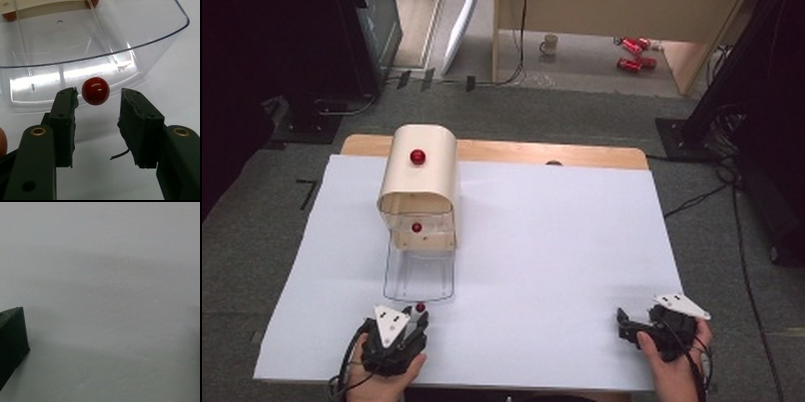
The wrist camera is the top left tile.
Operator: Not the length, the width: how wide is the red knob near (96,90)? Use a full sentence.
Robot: Edge to edge, the red knob near (96,90) spans 16 millimetres.
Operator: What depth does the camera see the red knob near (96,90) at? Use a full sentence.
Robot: Along the camera's viewing axis, the red knob near (96,90) is 101 millimetres out.
